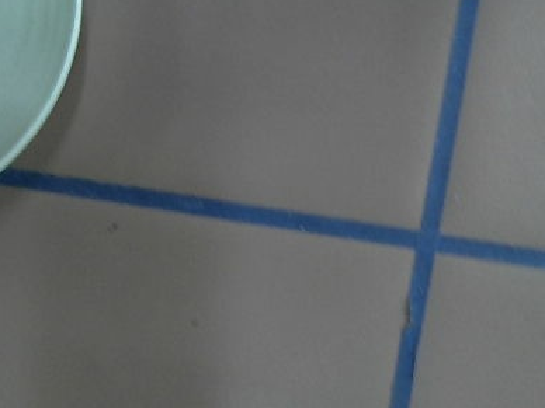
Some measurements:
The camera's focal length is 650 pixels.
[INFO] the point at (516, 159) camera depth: 33.8 cm
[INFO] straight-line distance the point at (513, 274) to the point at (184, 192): 17.3 cm
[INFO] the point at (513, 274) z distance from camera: 34.1 cm
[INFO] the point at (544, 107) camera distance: 33.7 cm
